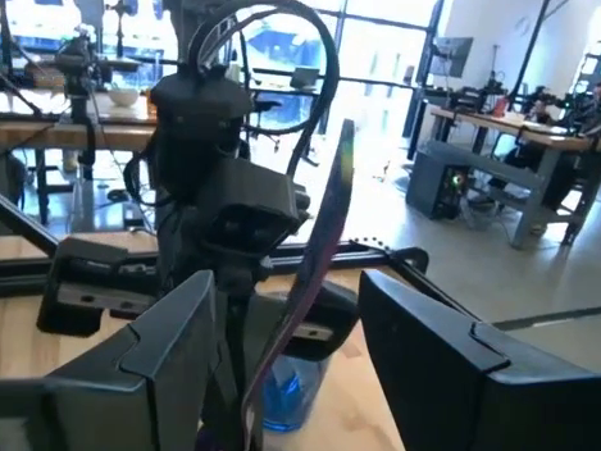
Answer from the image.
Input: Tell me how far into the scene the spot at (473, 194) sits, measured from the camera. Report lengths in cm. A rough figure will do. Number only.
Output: 366
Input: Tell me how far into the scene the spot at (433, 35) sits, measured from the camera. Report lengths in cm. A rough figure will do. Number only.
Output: 457
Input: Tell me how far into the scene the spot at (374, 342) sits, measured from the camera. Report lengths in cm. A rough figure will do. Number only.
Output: 10
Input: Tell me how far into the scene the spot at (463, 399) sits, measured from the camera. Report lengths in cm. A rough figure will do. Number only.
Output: 7
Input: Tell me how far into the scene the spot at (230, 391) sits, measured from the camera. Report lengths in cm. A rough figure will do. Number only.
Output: 19
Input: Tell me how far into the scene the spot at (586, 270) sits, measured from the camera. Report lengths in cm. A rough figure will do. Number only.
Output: 302
